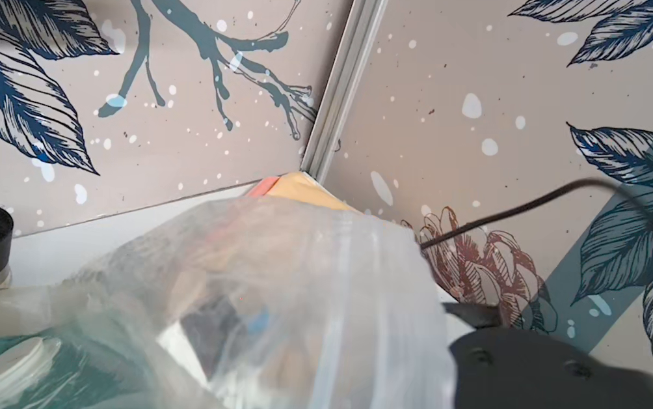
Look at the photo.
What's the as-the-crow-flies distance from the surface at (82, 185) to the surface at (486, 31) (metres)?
0.606 meters
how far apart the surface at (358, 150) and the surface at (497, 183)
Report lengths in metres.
0.250 meters
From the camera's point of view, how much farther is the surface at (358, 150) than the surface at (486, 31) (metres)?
0.186 meters
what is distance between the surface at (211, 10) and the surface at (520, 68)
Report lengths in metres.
0.430 meters
